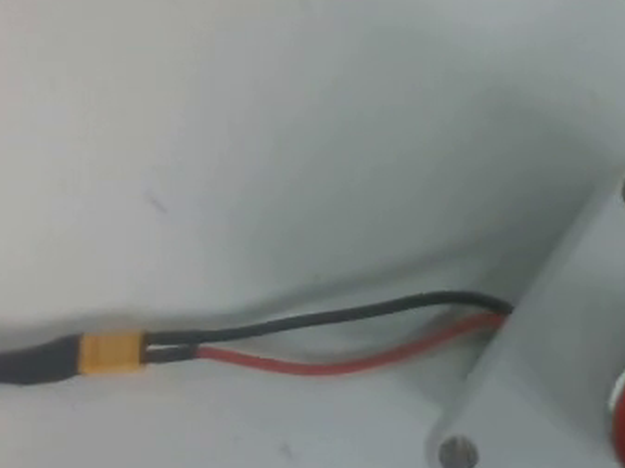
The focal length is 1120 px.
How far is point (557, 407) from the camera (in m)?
0.212
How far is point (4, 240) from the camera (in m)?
0.294
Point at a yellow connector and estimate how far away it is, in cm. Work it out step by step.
Pixel: (108, 351)
Edge pixels: (78, 353), (141, 353)
Span in the image = 141 - 78 = 63 px
True span ~ 1.7 cm
Distance = focal length * true span / span in the image = 1120 * 1.7 / 63 = 30.2 cm
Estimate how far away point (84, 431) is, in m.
0.296
